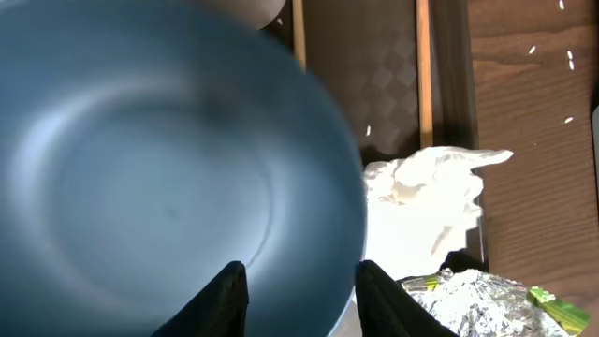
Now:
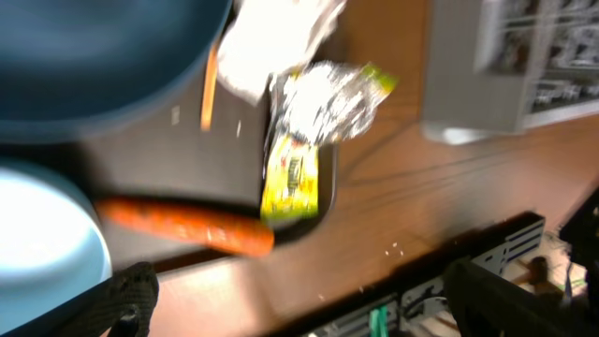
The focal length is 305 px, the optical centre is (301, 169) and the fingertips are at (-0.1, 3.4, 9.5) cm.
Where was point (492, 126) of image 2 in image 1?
out of view
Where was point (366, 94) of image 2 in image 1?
[537, 324]
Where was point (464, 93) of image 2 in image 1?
out of view
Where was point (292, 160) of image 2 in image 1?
out of view
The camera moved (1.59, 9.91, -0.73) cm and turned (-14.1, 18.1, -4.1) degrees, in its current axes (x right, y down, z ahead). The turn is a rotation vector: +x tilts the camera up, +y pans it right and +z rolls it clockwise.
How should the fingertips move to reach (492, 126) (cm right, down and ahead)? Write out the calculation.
Same point in image 1: out of view, so can't triangulate
Depth ≈ 25.8 cm
Right of the camera ≈ 16.4 cm
Down from the camera ≈ -3.6 cm
Offset = (right, down, depth) - fingertips = (16.4, -3.6, 25.8) - (-0.1, 3.4, 9.5) = (16.5, -7.0, 16.3) cm
Between the fingers? no
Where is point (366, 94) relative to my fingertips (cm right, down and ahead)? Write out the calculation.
Same point in image 1: (537, 324)
Lens distortion: small
Corrected for the turn = (537, 324) rotated by (14.1, -18.1, 4.1) degrees = (392, 232)
Disparity in y = 232 - 94 = 138 px
Pixels from centre = 232 - 169 = 63 px
Depth = (focal length × move down - pixels from centre × move ahead) / disparity = (305 × 9.91 - 63 × (-0.73)) / 138 = (3022.55 - (-45.99)) / 138 = 3068.54 / 138 = 22.2 cm
Right of the camera = (x - centre x) × depth / focal length = (366 - 301) × 22.2 / 305 = 4.7 cm
Down from the camera = (y - centre y) × depth / focal length = (94 - 169) × 22.2 / 305 = -5.5 cm
Offset = (right, down, depth) - fingertips = (4.7, -5.5, 22.2) - (-0.1, 3.4, 9.5) = (4.8, -8.9, 12.7) cm
Between the fingers? no
